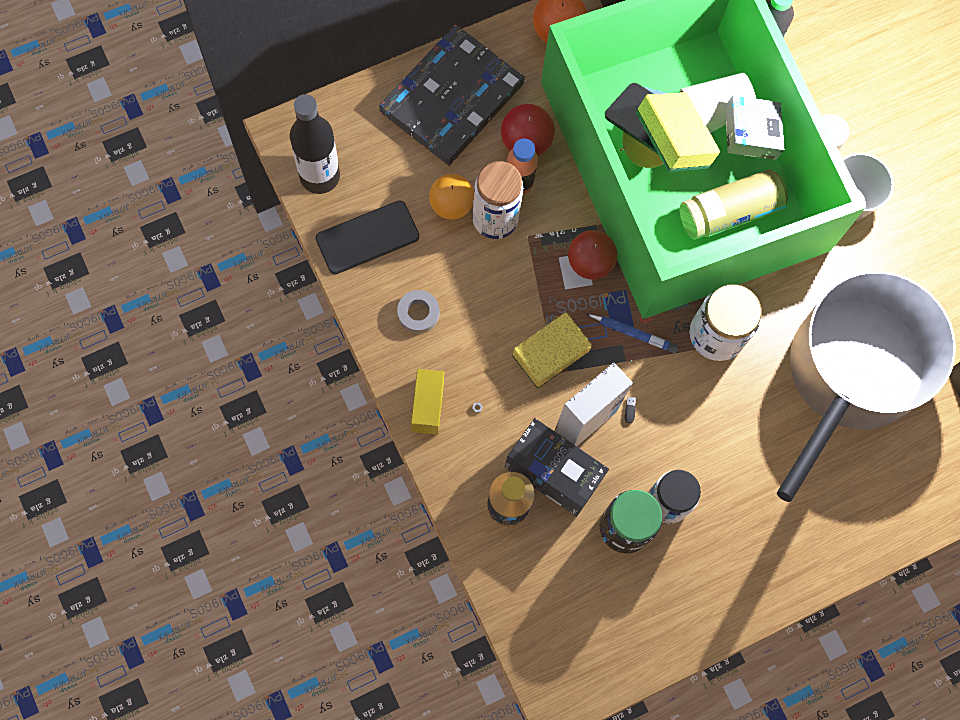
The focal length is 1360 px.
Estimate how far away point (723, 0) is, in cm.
198.8
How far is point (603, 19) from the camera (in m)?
1.901
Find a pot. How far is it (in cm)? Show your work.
Pixel: (867, 358)
Edges: (802, 322), (878, 426)
Span in the image = sqrt((878 - 802)^2 + (426 - 322)^2) = 129 px
Physical span ≈ 18.0 cm
Depth = focal length * physical span / span in the image = 1360 * 18.0 / 129 = 189.8 cm
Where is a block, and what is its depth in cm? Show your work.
Pixel: (427, 401)
Edges: (424, 432), (430, 370)
Span in the image = sqrt((430 - 424)^2 + (432 - 370)^2) = 62 px
Physical span ≈ 8.5 cm
Depth = focal length * physical span / span in the image = 1360 * 8.5 / 62 = 186.5 cm
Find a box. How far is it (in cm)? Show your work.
Pixel: (451, 94)
Edges: (412, 137), (490, 51)
Span in the image = sqrt((490 - 412)^2 + (137 - 51)^2) = 116 px
Physical span ≈ 18.1 cm
Depth = focal length * physical span / span in the image = 1360 * 18.1 / 116 = 212.2 cm
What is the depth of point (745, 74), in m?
1.949
